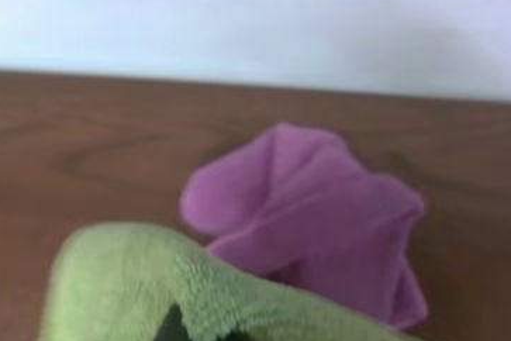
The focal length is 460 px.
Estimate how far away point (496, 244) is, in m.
0.356
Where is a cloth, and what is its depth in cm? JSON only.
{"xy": [308, 219], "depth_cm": 33.7}
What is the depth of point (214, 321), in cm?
8.1
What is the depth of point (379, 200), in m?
0.328
